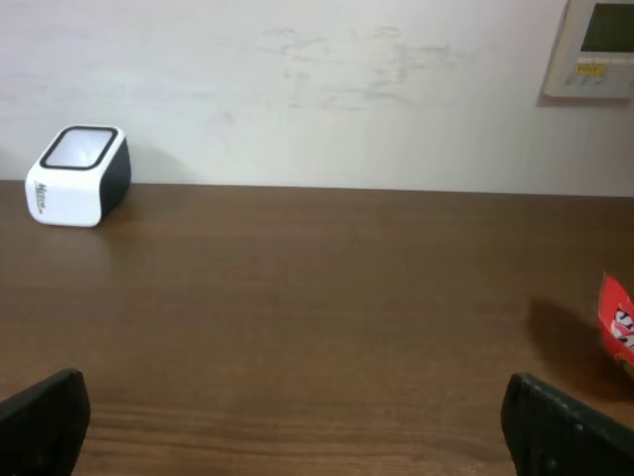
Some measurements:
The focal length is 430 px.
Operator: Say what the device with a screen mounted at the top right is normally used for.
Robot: Controlling a household or building system
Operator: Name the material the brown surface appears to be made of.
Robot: Wood or wood-look laminate
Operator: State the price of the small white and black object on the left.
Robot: Can't tell from the photo
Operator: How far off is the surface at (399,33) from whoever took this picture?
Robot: It's about 0.53 m away.
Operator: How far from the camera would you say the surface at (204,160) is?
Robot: Maybe 0.61 m.
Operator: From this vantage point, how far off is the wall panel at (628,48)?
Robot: Somewhere near 0.54 m.
